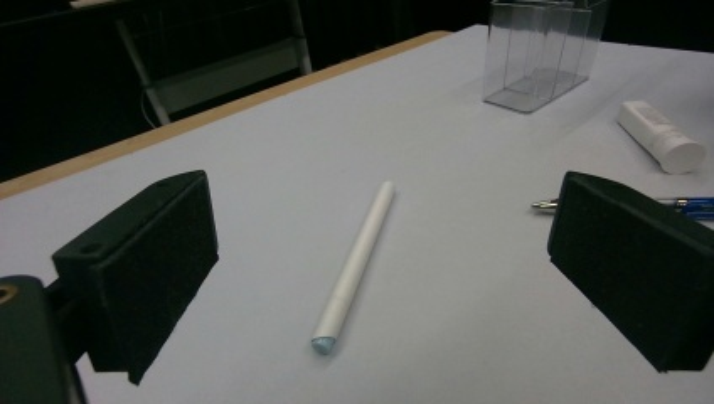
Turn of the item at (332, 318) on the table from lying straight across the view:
72°
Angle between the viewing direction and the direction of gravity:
52°
